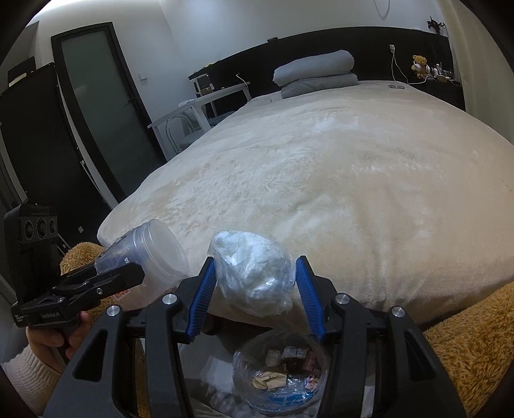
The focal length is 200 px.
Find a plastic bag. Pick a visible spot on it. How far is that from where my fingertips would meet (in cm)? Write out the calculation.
Where the fingertips would meet: at (256, 268), depth ≈ 12.9 cm
Plastic bag: at (256, 270), depth ≈ 9.7 cm
Forward = object depth - fingertip depth = 9.7 - 12.9 = -3.2 cm
Right of the fingertips ≈ 0.0 cm
Down from the fingertips ≈ -0.8 cm
Total distance = √(forward² + right² + down²) = √((-3.2)² + 0.0² + (-0.8)²) = 3.3 cm
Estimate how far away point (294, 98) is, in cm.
122.5
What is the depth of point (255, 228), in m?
0.30
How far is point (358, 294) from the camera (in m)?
0.19
